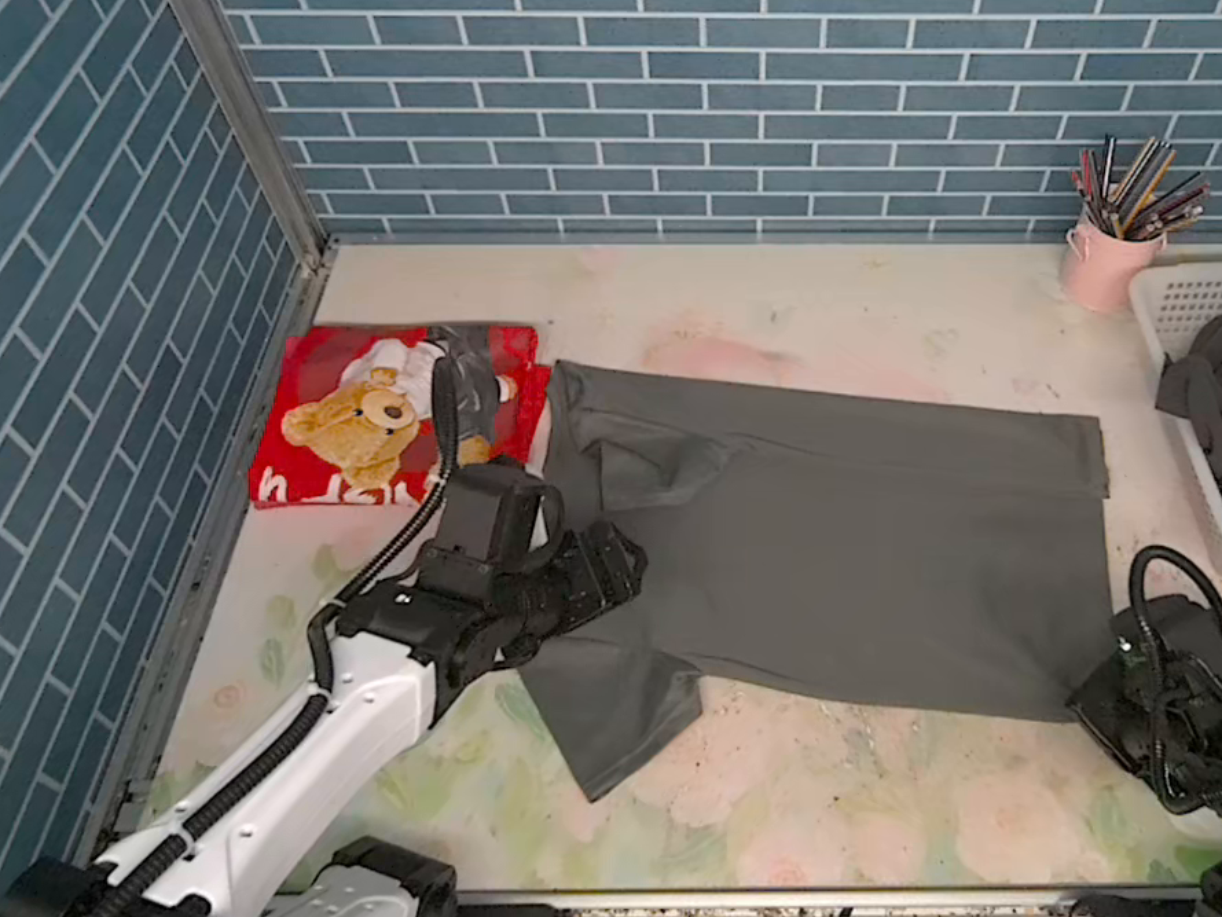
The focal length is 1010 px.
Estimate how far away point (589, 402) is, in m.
1.051
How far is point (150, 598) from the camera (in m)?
0.951
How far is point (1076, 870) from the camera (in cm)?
80.0
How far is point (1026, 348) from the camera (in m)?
1.146
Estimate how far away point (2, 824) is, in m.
0.754
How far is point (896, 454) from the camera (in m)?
1.036
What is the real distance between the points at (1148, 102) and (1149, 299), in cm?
23.3
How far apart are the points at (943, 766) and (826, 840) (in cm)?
11.5
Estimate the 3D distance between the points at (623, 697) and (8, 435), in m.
0.520
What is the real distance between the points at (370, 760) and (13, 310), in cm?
49.4
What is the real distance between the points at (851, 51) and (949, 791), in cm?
71.5
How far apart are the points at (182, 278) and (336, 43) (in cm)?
28.6
